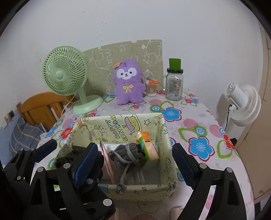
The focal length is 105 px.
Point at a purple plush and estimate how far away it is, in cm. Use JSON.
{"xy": [128, 84], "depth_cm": 43.1}
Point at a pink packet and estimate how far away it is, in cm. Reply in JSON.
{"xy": [107, 160], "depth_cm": 16.7}
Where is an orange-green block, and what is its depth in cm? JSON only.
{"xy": [147, 145], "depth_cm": 19.1}
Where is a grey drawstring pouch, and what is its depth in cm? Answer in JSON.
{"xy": [128, 152], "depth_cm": 16.6}
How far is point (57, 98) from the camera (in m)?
0.57
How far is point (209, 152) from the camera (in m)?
0.21
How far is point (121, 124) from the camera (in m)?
0.23
